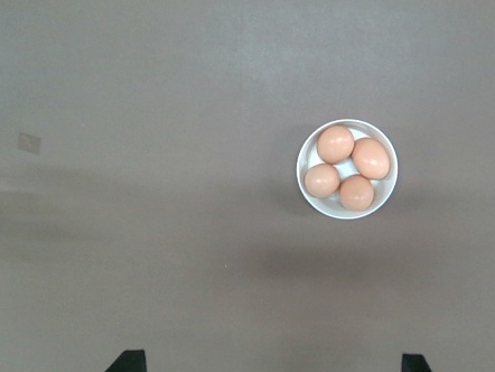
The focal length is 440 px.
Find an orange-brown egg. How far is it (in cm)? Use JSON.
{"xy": [356, 194], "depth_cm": 52.1}
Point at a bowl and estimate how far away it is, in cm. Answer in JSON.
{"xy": [362, 129], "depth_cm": 54.2}
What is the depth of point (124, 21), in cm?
53.2
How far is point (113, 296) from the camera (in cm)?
61.8
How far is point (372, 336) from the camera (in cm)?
62.3
